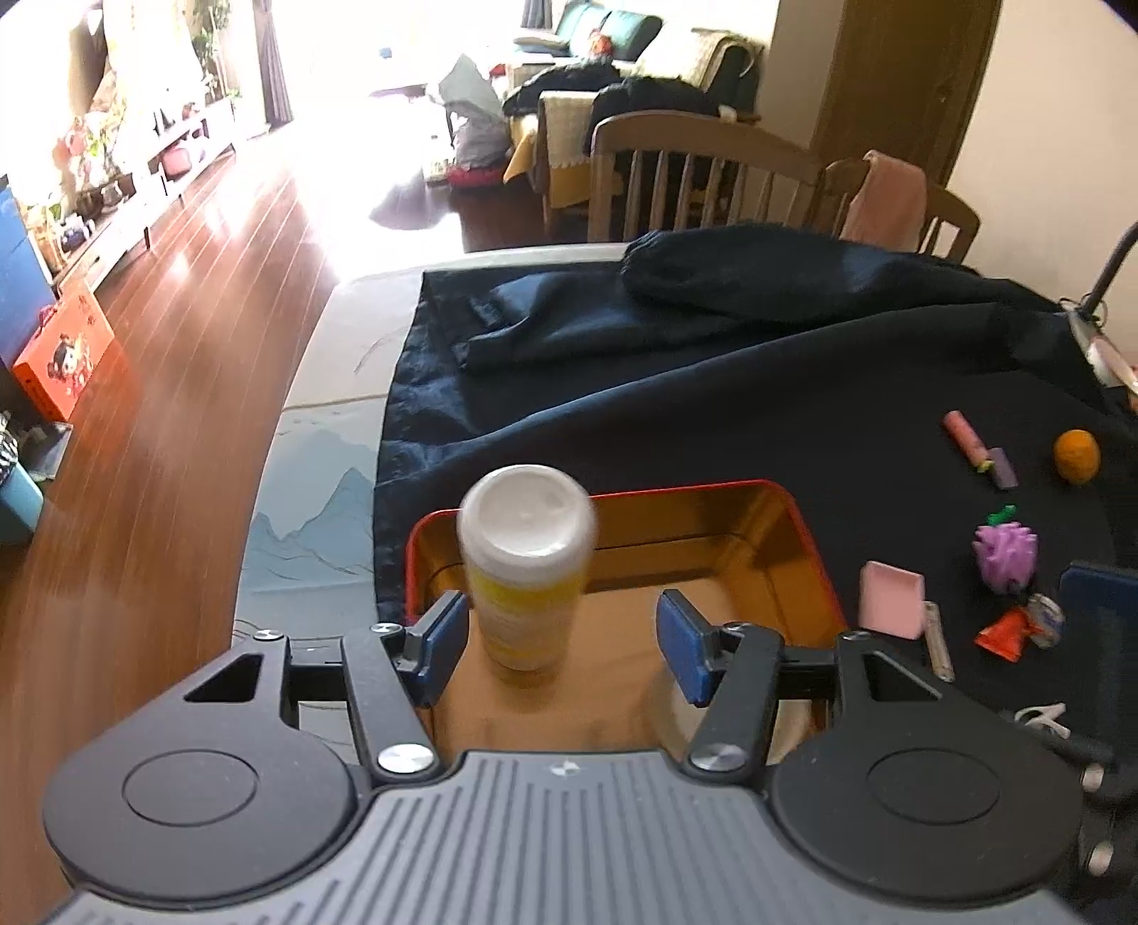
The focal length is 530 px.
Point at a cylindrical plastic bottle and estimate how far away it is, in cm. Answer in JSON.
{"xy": [524, 562], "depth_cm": 16.8}
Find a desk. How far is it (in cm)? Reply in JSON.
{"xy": [320, 499], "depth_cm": 30.9}
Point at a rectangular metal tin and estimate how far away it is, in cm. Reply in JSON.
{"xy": [796, 541], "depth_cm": 24.1}
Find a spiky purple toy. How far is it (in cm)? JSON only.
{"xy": [1004, 556], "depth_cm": 26.2}
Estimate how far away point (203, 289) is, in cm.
180.3
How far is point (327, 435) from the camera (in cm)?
34.0
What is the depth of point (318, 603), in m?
0.268
